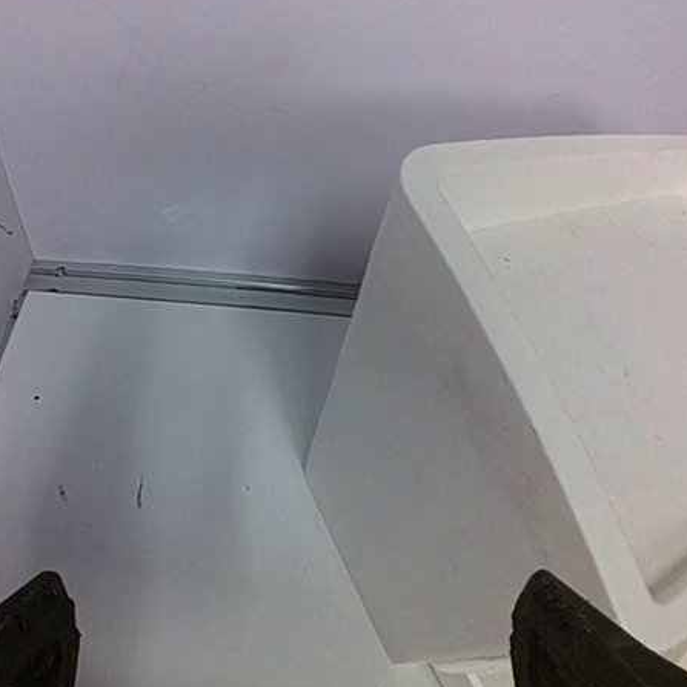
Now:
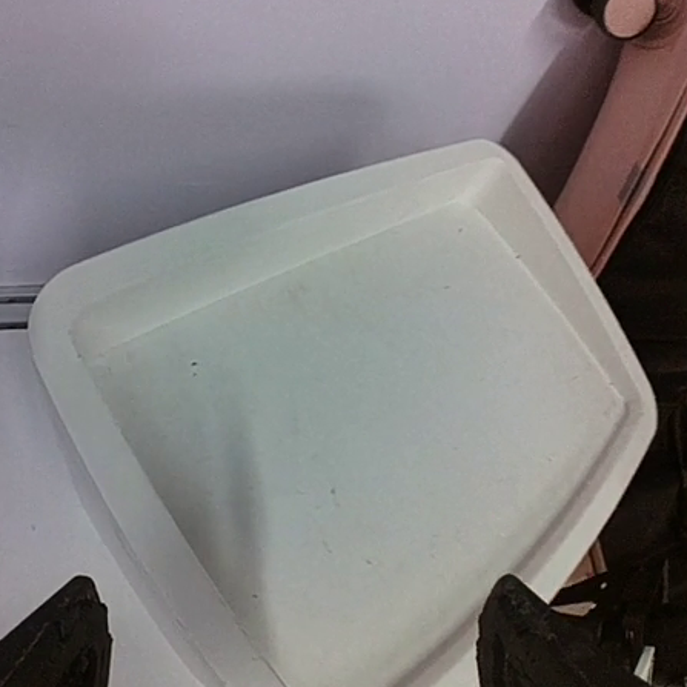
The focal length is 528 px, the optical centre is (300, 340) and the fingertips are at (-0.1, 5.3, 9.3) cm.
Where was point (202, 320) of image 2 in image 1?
[508, 230]
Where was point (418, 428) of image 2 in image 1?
[680, 343]
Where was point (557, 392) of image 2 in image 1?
out of view
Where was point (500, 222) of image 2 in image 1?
out of view
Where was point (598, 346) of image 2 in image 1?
out of view
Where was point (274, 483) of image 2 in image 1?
[581, 356]
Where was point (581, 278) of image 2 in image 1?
out of view
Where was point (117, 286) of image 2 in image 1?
[466, 166]
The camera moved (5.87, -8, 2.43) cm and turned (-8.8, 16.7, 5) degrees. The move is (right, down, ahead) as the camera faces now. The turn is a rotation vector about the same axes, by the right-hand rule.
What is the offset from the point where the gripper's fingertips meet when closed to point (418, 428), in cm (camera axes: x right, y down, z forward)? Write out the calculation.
In image 1: (680, 343)
Lens distortion: noticeable, but triangulation still works here
With the camera's turn undone = (680, 343) rotated by (8.8, -16.7, -5) degrees = (481, 243)
Disparity in y = 243 − 428 = -185 px
Pixels from centre = 243 − 340 = -97 px
Depth = (focal length × move down − pixels from centre × move ahead) ÷ disparity = (528 × (-8) − (-97) × 2.43) ÷ (-185) = (-4224 − (-235.71)) ÷ (-185) = -3988.29 ÷ (-185) = 21.6 cm
Right of the camera ≈ 4.9 cm
Down from the camera ≈ 3.7 cm
From the fingertips = (right, down, depth) − fingertips = (4.9, 3.7, 21.6) − (-0.1, 5.3, 9.3) = (5.0, -1.6, 12.3) cm
Between the fingers? no
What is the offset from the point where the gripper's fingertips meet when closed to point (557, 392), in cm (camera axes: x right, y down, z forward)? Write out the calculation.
In image 1: out of view, so can't triangulate
Depth ≈ 24.4 cm
Right of the camera ≈ 12.9 cm
Down from the camera ≈ 2.6 cm
From the fingertips = (right, down, depth) − fingertips = (12.9, 2.6, 24.4) − (-0.1, 5.3, 9.3) = (13.0, -2.7, 15.1) cm
Between the fingers? no
